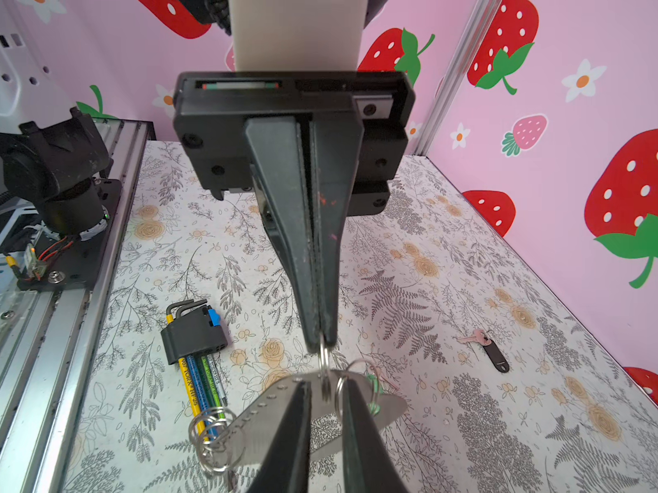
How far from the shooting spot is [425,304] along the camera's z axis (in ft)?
1.438

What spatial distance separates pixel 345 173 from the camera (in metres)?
0.103

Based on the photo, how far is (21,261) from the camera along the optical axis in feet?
1.048

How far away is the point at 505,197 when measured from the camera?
0.638 meters

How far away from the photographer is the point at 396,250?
50.8 cm

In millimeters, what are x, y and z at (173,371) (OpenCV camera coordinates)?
(-167, 125, 297)

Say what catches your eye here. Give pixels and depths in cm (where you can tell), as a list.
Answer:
- small black-tagged key (497,357): 40.0 cm
- flat silvery hole-punched metal keyring (271,408)

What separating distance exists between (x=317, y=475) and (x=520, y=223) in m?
0.607

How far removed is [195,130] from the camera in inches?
4.16

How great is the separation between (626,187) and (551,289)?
0.672 ft

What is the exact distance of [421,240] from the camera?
0.544 m

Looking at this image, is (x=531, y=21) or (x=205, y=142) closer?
(x=205, y=142)

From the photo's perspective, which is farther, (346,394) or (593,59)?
(593,59)

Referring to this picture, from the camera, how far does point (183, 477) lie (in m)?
0.244

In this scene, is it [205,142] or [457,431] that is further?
[457,431]

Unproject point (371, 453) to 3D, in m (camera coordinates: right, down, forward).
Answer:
(0.010, 0.045, 0.065)

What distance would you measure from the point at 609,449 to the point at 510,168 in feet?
1.607

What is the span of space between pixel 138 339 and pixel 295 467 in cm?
32.7
